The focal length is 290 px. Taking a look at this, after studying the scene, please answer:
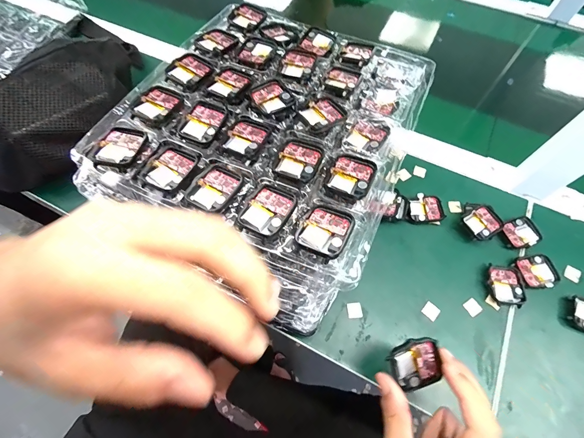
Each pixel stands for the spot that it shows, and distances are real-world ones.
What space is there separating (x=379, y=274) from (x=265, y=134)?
0.21m

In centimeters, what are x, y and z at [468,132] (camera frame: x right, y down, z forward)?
(29.3, -14.4, 47.8)

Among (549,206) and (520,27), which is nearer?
(549,206)

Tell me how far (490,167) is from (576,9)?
0.43 m

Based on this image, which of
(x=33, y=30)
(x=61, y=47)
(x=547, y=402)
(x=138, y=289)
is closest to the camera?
(x=138, y=289)

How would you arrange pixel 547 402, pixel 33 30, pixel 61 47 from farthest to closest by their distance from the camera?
pixel 33 30, pixel 61 47, pixel 547 402

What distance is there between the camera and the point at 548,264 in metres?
0.34

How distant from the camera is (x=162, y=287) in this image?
0.10 m

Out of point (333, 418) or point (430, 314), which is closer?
point (430, 314)

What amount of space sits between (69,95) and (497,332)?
58.3 cm

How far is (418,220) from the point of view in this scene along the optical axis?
36.5 cm

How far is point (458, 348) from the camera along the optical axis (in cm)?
30.9

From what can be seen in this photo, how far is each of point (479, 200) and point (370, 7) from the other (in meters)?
1.09

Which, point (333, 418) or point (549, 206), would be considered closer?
point (549, 206)

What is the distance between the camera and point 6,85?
0.34 metres

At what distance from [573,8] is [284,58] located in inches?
24.40

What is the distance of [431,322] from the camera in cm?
32.0

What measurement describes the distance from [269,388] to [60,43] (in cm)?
76.9

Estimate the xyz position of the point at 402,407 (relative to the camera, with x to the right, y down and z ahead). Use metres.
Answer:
(0.087, 0.149, 0.228)

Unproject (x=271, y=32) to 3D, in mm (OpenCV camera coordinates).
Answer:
(-25, -228, 353)

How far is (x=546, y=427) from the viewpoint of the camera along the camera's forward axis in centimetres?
27.9

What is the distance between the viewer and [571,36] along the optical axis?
26.27 inches

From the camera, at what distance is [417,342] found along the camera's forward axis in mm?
244
